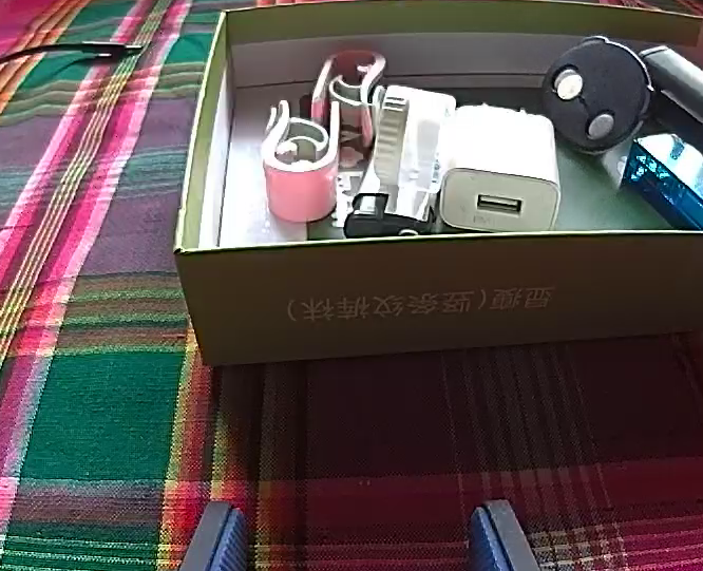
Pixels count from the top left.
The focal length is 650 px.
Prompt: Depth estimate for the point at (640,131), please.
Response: About 0.227 meters.

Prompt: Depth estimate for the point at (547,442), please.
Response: About 0.136 meters.

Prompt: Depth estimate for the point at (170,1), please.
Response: About 0.341 meters.

